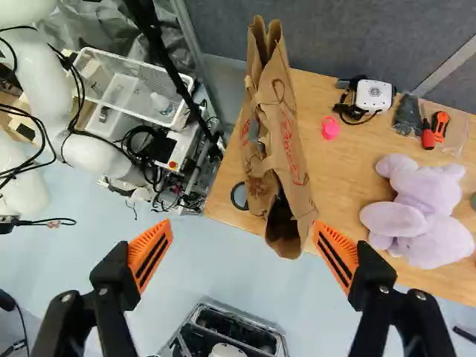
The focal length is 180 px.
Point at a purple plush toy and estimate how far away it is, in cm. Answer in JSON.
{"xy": [413, 226], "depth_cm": 37.9}
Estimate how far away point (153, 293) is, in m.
1.190
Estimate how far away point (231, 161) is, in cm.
59.9
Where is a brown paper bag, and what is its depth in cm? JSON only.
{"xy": [266, 55], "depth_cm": 31.5}
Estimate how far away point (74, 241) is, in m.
1.305
